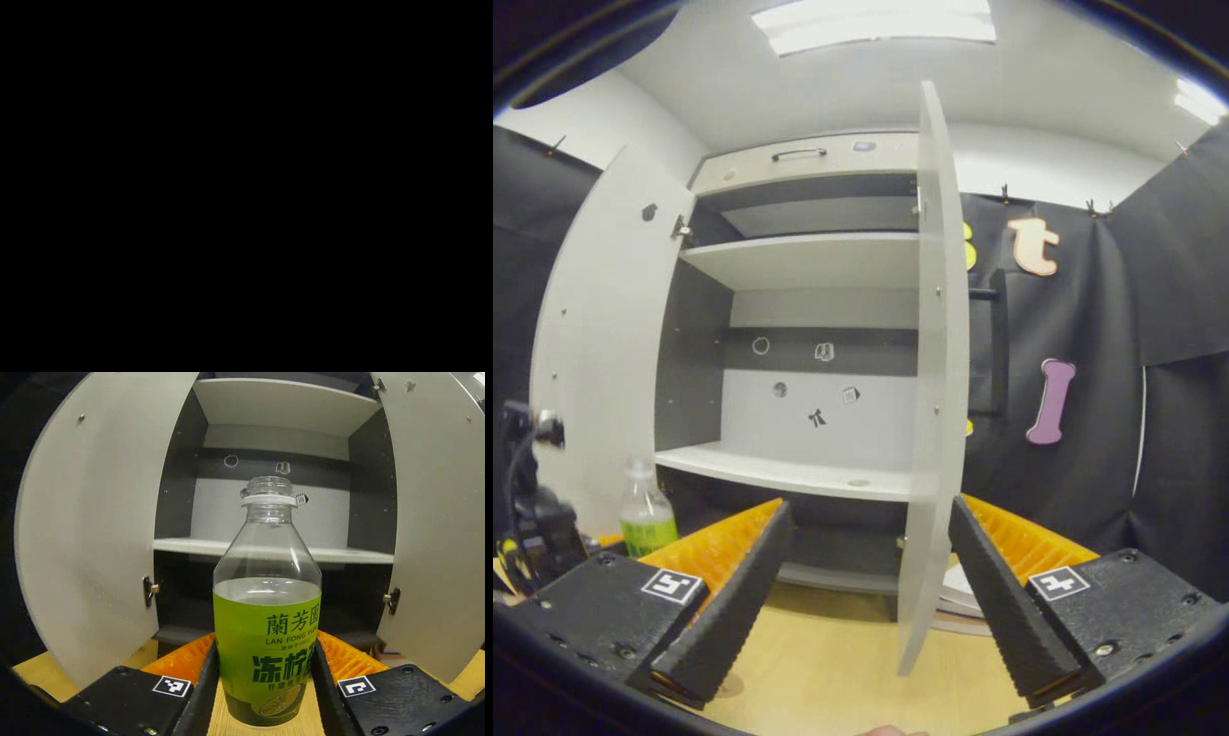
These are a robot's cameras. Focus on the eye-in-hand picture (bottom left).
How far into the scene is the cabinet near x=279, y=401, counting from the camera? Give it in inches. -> 15.5
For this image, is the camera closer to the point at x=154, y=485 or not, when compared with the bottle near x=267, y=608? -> No.
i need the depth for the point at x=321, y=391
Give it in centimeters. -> 31.3
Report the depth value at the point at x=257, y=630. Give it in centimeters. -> 9.2
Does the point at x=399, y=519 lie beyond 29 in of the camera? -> No.
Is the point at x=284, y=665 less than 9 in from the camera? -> Yes.
